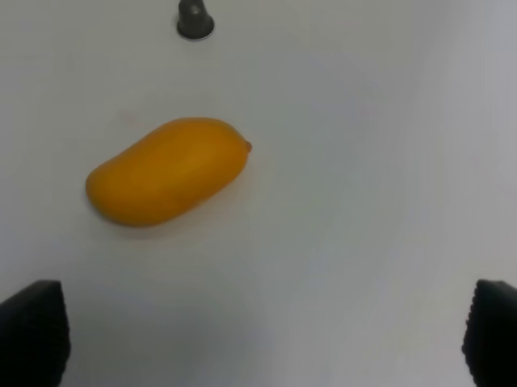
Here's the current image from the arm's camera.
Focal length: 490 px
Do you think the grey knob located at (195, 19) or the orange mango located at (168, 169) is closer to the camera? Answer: orange mango
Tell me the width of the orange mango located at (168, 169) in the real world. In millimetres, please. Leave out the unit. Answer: 63
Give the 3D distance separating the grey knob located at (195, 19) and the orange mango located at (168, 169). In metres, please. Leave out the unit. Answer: 0.176
